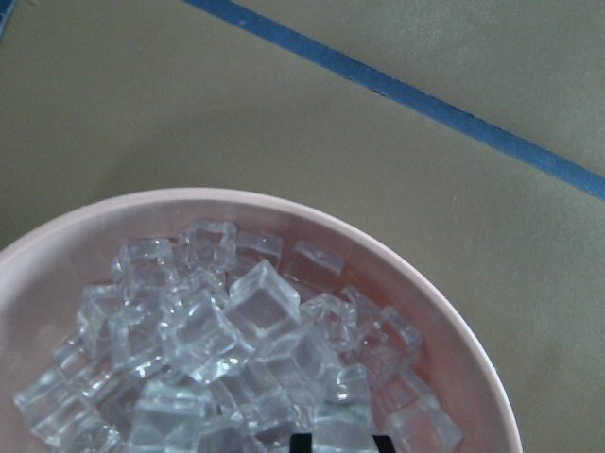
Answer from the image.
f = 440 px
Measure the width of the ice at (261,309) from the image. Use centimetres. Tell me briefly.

2.5 centimeters, roughly.

